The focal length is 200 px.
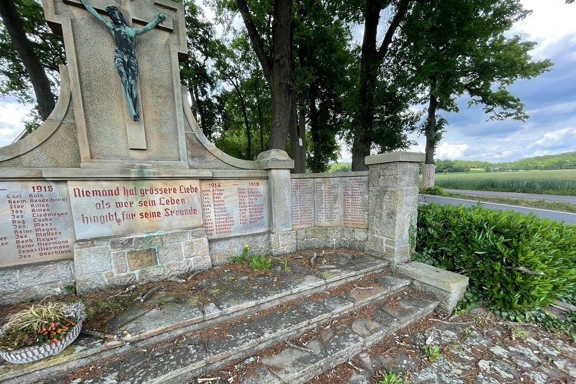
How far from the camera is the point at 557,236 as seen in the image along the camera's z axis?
105 inches

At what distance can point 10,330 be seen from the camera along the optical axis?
1692mm

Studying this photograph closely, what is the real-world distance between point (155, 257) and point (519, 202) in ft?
53.4

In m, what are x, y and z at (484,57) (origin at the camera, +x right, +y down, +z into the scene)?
(8.21, -5.63, 8.44)

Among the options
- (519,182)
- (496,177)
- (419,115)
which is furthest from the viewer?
(496,177)

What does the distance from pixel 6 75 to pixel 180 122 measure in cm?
1005

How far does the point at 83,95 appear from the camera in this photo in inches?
104

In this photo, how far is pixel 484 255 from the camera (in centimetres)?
295

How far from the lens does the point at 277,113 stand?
594cm

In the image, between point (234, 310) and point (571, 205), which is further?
point (571, 205)

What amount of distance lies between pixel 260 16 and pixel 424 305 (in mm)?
9942

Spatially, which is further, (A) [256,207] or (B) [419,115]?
(B) [419,115]

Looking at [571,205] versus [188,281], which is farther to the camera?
[571,205]

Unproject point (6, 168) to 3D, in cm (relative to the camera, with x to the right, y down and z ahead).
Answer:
(-321, -27, 230)

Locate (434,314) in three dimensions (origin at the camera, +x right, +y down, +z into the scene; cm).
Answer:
(204, 170, 281)

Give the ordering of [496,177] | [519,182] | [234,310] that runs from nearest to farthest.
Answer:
1. [234,310]
2. [519,182]
3. [496,177]

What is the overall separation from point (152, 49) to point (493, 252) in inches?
229

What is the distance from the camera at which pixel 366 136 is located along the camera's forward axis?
755 centimetres

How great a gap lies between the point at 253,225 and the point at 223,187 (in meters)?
0.90

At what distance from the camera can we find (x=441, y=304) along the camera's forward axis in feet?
9.36

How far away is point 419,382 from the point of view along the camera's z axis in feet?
6.15

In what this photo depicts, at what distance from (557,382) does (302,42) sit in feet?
33.7

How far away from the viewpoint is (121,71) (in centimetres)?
275
